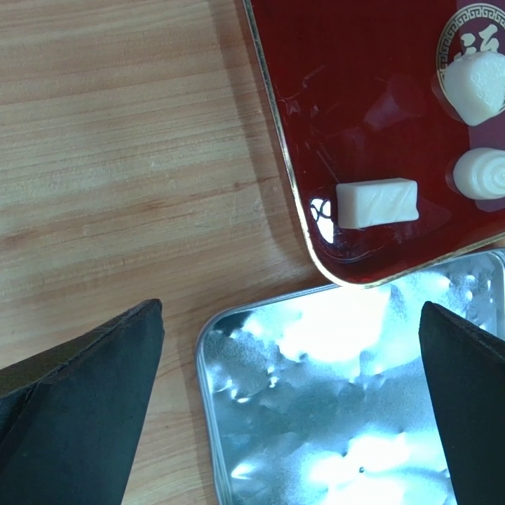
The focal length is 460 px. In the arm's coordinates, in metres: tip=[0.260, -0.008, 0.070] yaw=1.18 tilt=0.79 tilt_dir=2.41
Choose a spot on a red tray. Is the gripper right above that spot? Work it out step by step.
Red tray: at (351, 60)
Spot straight below the gripper: (247, 279)
Offset right in the image ≈ 0.047 m
Offset up in the image ≈ 0.099 m
Image right, in the arm's axes = (cos(yaw), sin(yaw)) = (cos(1.18), sin(1.18)) = (0.381, 0.925)
Image up, in the arm's axes = (-sin(yaw), cos(yaw)) = (-0.925, 0.381)
Move = offset right · image right + offset up · image up = 0.047 · (0.381, 0.925) + 0.099 · (-0.925, 0.381) = (-0.074, 0.081) m
New position = tip + move = (0.260, -0.008) + (-0.074, 0.081) = (0.186, 0.073) m
Length of the move = √((-0.074)² + 0.081²) = 0.110 m
Lined up (within 0.02 m)? 0.110 ≥ 0.02, so no
